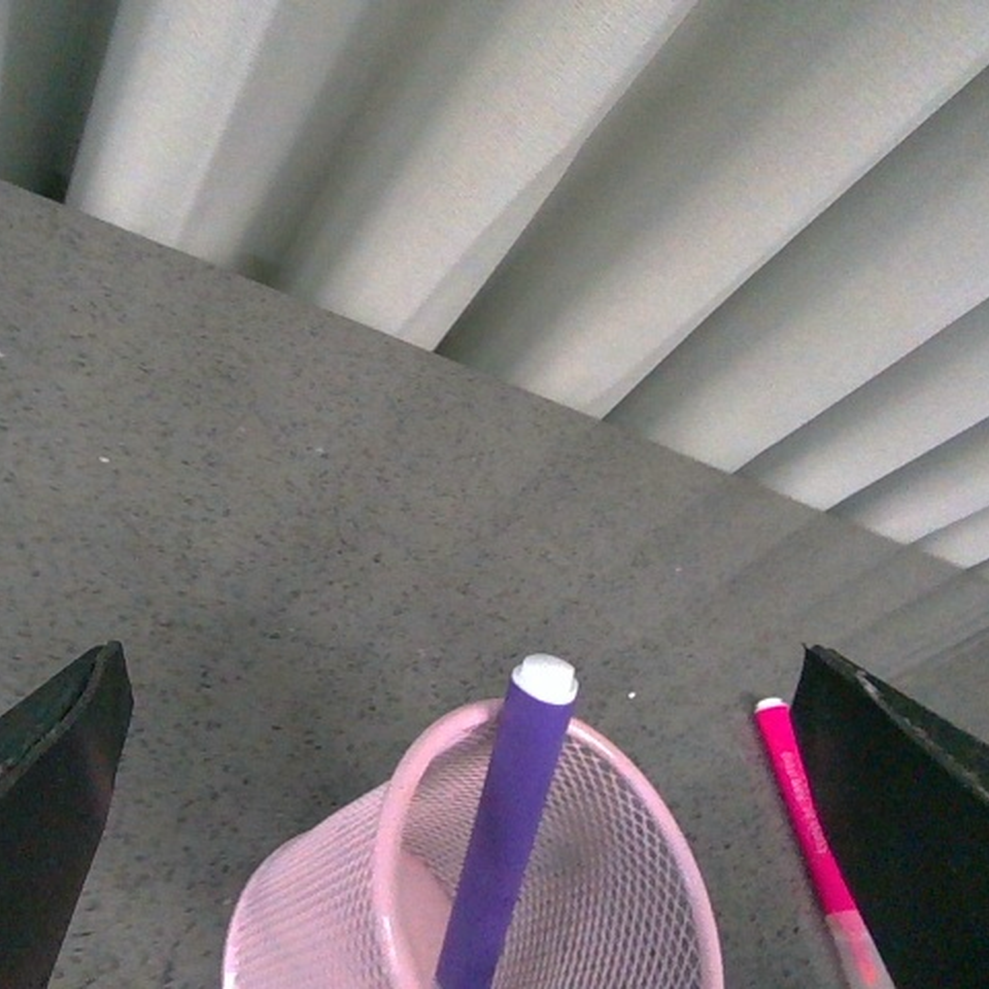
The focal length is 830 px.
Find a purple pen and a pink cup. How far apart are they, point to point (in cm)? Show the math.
Purple pen: pixel (532, 722), depth ≈ 17.1 cm
Pink cup: pixel (345, 911), depth ≈ 16.4 cm
Difference in the image plane ≈ 5.3 cm
Depth difference = 17.1 − 16.4 = 0.7 cm
Total distance = √(difference in the image plane² + depth difference²) = √(5.3² + 0.7²) = 5.3 cm
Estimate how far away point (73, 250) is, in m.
0.359
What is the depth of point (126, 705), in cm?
10.1
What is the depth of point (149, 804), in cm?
23.8
